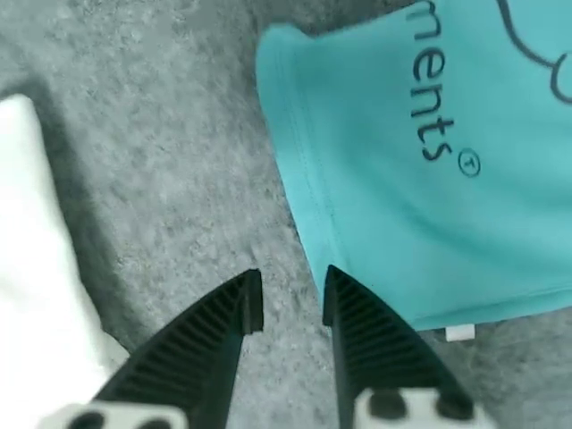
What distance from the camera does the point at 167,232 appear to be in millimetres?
195

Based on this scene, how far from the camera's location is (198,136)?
180 mm

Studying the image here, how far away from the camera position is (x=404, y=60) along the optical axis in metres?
0.164

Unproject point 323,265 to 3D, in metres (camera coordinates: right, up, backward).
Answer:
(0.018, -0.024, -0.194)

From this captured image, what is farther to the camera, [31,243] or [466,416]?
[31,243]

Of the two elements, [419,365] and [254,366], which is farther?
[254,366]

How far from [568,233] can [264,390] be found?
0.555 ft

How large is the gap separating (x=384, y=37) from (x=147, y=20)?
9.6 centimetres

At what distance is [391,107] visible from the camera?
6.69 inches

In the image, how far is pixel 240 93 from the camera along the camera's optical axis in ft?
0.572

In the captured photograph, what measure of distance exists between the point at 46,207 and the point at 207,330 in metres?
0.108

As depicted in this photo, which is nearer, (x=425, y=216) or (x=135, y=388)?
(x=135, y=388)

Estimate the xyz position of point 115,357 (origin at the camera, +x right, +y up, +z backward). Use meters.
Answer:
(-0.090, -0.075, -0.215)

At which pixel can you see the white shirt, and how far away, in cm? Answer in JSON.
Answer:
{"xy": [35, 269], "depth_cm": 17.1}

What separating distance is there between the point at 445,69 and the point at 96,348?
0.195 metres

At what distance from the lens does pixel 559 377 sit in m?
0.220

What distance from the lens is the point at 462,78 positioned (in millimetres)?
165

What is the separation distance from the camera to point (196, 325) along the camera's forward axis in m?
0.102
